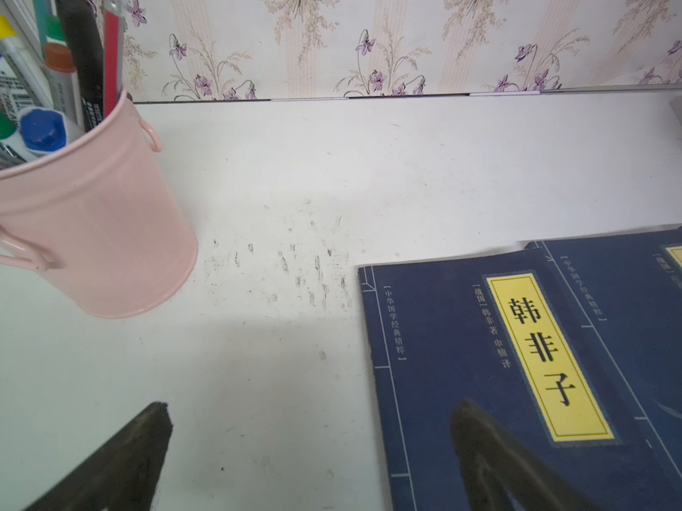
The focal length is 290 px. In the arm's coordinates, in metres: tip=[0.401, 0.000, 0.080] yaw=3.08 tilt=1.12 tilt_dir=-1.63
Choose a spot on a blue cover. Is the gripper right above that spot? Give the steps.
Blue cover: pixel (443, 366)
Spot straight below the gripper: (315, 442)
Offset right in the image ≈ 0.075 m
Offset up in the image ≈ 0.035 m
Image right, in the arm's axes = (cos(yaw), sin(yaw)) = (cos(3.08), sin(3.08)) = (-0.998, 0.062)
Image up, in the arm's axes = (-sin(yaw), cos(yaw)) = (-0.062, -0.998)
Move = offset right * image right + offset up * image up = 0.075 * (-0.998, 0.062) + 0.035 * (-0.062, -0.998) = (-0.077, -0.030) m
New position = tip + move = (0.401, 0.000) + (-0.077, -0.030) = (0.324, -0.030) m
Length of the move = sqrt((-0.077)^2 + (-0.030)^2) = 0.083 m
Lined up (within 0.02 m)? 0.083 >= 0.02, so no
